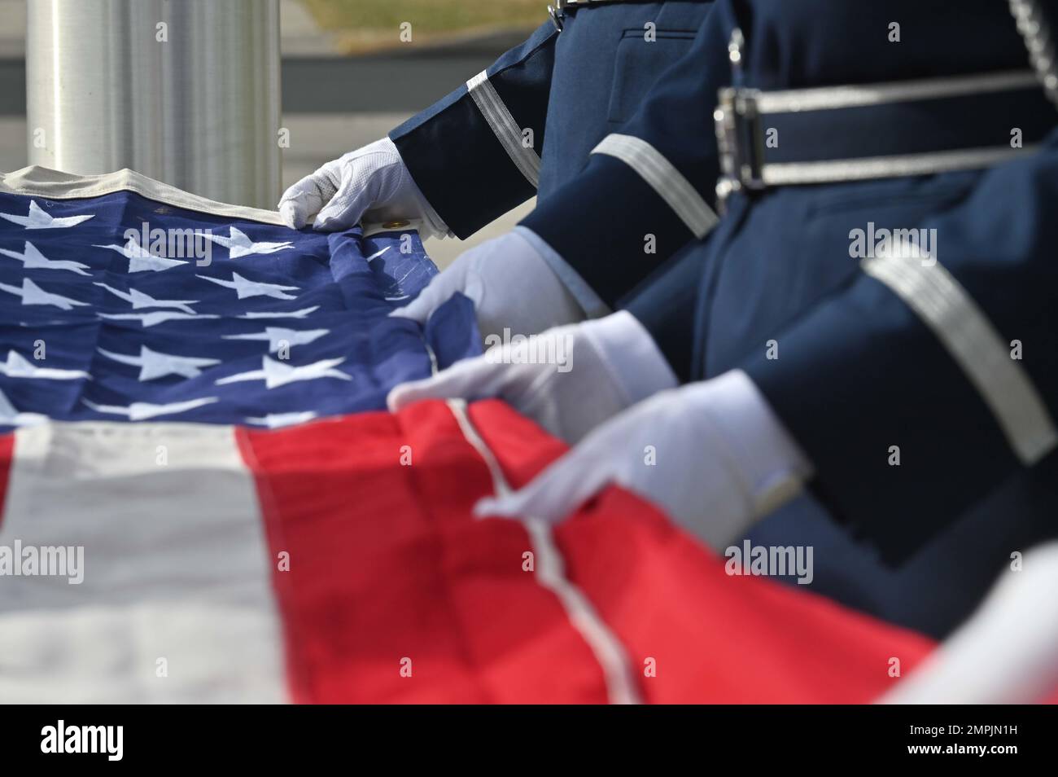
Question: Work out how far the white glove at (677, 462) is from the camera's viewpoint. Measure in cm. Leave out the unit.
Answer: 104.1

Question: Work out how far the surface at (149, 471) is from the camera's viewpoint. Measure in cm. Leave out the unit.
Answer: 114.1

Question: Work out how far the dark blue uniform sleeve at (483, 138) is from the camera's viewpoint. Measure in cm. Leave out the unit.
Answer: 201.5

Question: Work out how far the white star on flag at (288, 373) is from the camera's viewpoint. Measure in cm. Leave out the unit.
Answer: 138.9

